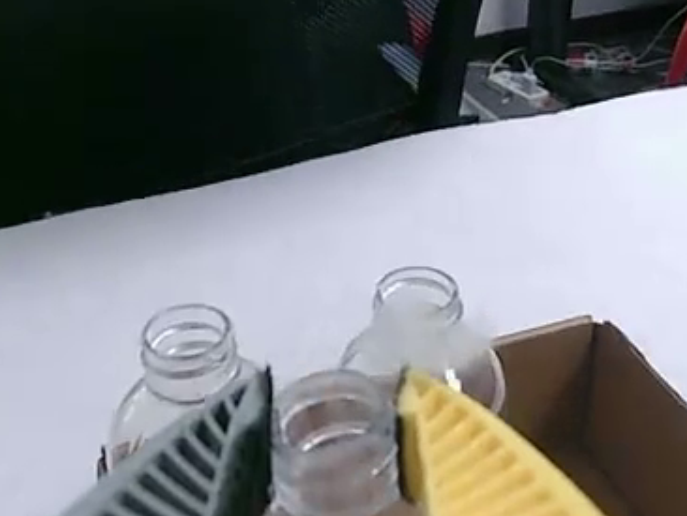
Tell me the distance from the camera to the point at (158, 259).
16.1 in
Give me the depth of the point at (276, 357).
13.7 in
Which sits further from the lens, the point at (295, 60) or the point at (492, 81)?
the point at (492, 81)
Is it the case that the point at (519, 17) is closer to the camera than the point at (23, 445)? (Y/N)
N
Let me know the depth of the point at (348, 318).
14.5 in
